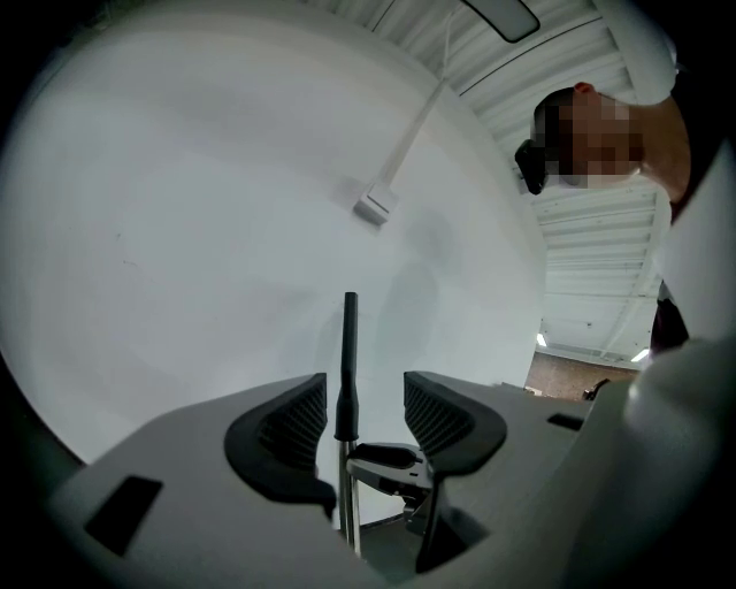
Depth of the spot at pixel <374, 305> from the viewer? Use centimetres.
43.5 cm.

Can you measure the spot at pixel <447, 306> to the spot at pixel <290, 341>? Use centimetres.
49.7 cm.

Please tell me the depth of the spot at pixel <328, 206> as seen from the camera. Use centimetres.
37.7 cm.

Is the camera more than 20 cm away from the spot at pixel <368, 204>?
Yes.

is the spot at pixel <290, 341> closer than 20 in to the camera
Yes.

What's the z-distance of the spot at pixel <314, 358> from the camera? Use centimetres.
36.8 cm.

